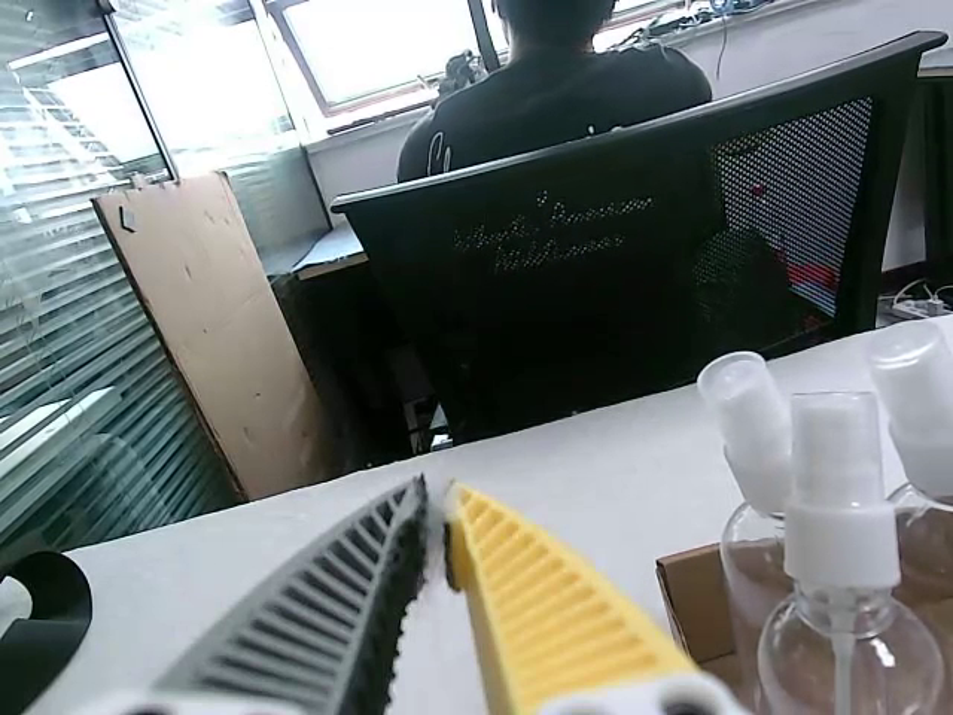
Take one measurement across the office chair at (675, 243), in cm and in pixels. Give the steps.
True size ~ 44.8 cm
Edges: (402, 322), (896, 180)
Size in pixels = sqrt((896 - 402)**2 + (322 - 180)**2) = 514 px
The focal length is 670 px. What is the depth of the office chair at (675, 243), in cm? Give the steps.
Distance from the camera = focal length * true size / size in pixels = 670 * 44.8 / 514 = 58.4 cm
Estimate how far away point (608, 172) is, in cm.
50.8
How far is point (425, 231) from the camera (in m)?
0.556
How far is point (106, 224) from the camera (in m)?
0.929
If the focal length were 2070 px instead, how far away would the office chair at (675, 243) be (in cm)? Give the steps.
Distance from the camera = focal length * true size / size in pixels = 2070 * 44.8 / 514 = 180.4 cm
